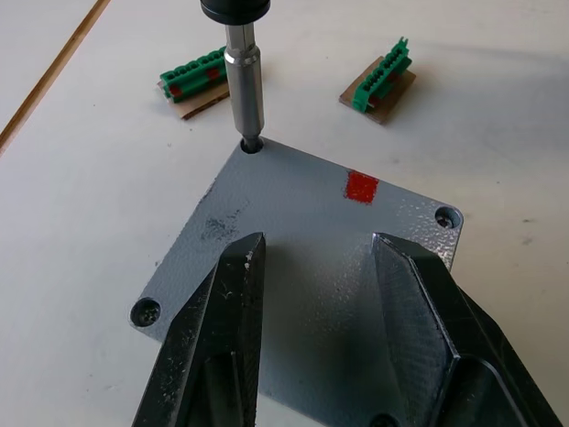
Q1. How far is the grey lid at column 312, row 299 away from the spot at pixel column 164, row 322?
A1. That's roughly 3.9 centimetres.

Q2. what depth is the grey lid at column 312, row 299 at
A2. The depth is 9.7 centimetres.

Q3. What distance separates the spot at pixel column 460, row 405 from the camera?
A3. Roughly 6.1 centimetres from the viewpoint.

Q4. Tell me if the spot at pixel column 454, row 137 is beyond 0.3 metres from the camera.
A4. no

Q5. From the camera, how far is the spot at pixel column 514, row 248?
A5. Roughly 15.4 centimetres from the viewpoint.

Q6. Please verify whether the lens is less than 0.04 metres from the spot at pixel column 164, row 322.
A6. no

